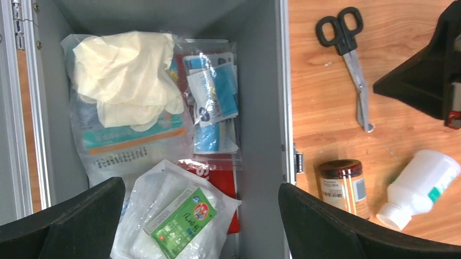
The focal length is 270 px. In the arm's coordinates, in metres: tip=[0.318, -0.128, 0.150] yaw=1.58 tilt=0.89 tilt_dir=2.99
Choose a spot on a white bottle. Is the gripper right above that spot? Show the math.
White bottle: pixel (432, 170)
Spot straight below the gripper: (181, 173)
Gap right in the picture ≈ 0.289 m
Gap up in the picture ≈ 0.003 m
Picture right, in the arm's axes = (cos(yaw), sin(yaw)) = (cos(1.58), sin(1.58)) = (-0.009, 1.000)
Picture up, in the arm's axes = (-sin(yaw), cos(yaw)) = (-1.000, -0.009)
Move = gap right × picture right + gap up × picture up = 0.289 × (-0.009, 1.000) + 0.003 × (-1.000, -0.009) = (-0.006, 0.289) m
Goal = tip + move = (0.318, -0.128) + (-0.006, 0.289) = (0.312, 0.161) m
Length of the move = √((-0.006)² + 0.289²) = 0.289 m
Lined up (within 0.02 m)? 0.289 ≥ 0.02, so no
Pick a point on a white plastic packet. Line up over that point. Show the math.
White plastic packet: pixel (140, 249)
Spot straight below the gripper: (181, 173)
Gap right in the picture ≈ -0.035 m
Gap up in the picture ≈ -0.065 m
Picture right, in the arm's axes = (cos(yaw), sin(yaw)) = (cos(1.58), sin(1.58)) = (-0.009, 1.000)
Picture up, in the arm's axes = (-sin(yaw), cos(yaw)) = (-1.000, -0.009)
Move = gap right × picture right + gap up × picture up = -0.035 × (-0.009, 1.000) + (-0.065) × (-1.000, -0.009) = (0.065, -0.034) m
Goal = tip + move = (0.318, -0.128) + (0.065, -0.034) = (0.383, -0.162) m
Length of the move = √(0.065² + (-0.034)²) = 0.073 m
Lined up before moving (within 0.02 m)? 0.073 ≥ 0.02, so no
